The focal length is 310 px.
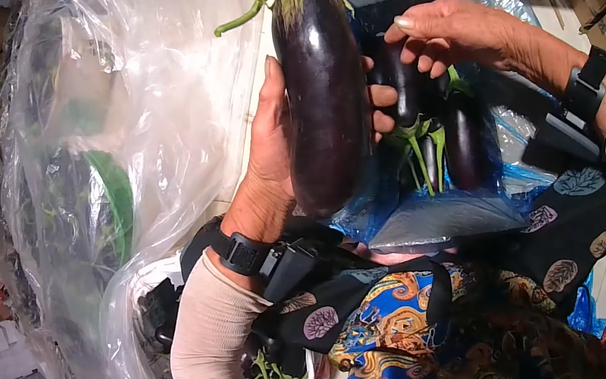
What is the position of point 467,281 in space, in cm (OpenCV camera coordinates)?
(21.1, 11.8, 33.9)

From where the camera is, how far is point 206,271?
27.9 centimetres

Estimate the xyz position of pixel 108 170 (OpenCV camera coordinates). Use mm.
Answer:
(-526, -49, 711)

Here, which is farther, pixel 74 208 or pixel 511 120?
pixel 74 208

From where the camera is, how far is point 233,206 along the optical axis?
0.277 m

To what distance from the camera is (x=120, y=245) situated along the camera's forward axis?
2.359 feet

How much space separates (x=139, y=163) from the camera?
719 millimetres

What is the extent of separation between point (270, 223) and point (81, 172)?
2.427 feet

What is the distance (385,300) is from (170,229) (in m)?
0.591

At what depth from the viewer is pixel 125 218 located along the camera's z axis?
2.369 feet

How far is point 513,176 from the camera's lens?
1.026ft

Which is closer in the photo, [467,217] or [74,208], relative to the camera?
[467,217]

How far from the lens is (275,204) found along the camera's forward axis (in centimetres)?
28.7

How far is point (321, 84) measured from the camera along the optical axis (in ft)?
0.687

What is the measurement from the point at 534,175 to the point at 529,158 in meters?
0.021

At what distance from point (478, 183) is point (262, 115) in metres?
0.359

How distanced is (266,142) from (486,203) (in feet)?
0.889

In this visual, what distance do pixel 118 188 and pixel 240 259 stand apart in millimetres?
624

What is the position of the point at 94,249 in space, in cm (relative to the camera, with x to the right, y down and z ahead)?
(-56.7, 16.8, 68.4)

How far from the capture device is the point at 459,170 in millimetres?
438
